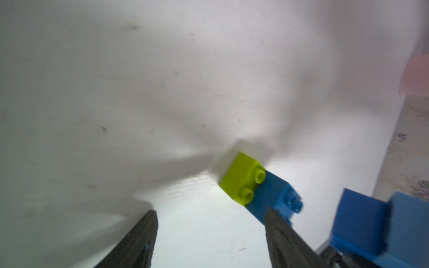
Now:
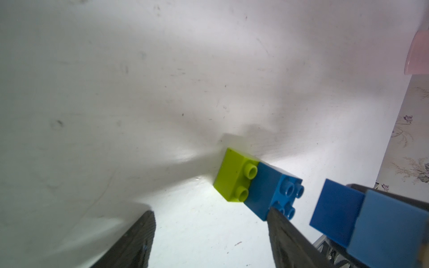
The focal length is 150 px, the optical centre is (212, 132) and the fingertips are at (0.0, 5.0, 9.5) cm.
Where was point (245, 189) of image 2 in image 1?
[251, 192]
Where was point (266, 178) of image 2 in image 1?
[272, 185]
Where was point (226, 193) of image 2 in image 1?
[232, 193]
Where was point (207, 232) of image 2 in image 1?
[215, 236]
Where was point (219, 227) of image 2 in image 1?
[225, 232]
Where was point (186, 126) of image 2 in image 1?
[205, 135]
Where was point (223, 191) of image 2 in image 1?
[229, 191]
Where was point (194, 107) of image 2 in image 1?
[214, 119]
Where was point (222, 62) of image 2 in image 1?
[241, 80]
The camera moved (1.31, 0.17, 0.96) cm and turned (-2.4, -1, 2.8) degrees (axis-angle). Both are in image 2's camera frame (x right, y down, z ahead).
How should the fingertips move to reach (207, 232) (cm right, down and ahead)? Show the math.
Match in image 1: (215, 236)
Lens distortion: small
With the camera's turn undone = (215, 236) rotated by (2.4, 1, -2.8) degrees = (222, 227)
Disparity in x = 222 - 207 = 15 px
Pixels from centre = 222 - 212 = 10 px
Depth = (focal length * move right - pixels from centre * move ahead) / disparity = (150 * 1.31 - 10 * 0.96) / 15 = (196.5 - 9.6) / 15 = 186.9 / 15 = 12.5 cm
Right of the camera ~ -0.4 cm
Down from the camera ~ 7.9 cm
Offset = (right, down, depth) - fingertips = (-0.4, 7.9, 12.5) - (0.0, 5.0, 9.5) = (-0.4, 2.9, 3.0) cm
Between the fingers? no
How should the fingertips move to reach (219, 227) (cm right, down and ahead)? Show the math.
Match in image 1: (225, 232)
Lens distortion: small
With the camera's turn undone = (225, 232) rotated by (2.4, 1, -2.8) degrees = (232, 223)
Disparity in x = 232 - 219 = 13 px
Pixels from centre = 232 - 212 = 20 px
Depth = (focal length * move right - pixels from centre * move ahead) / disparity = (150 * 1.31 - 20 * 0.96) / 13 = (196.5 - 19.2) / 13 = 177.3 / 13 = 13.6 cm
Right of the camera ~ 0.6 cm
Down from the camera ~ 8.1 cm
Offset = (right, down, depth) - fingertips = (0.6, 8.1, 13.6) - (0.0, 5.0, 9.5) = (0.6, 3.1, 4.1) cm
Between the fingers? no
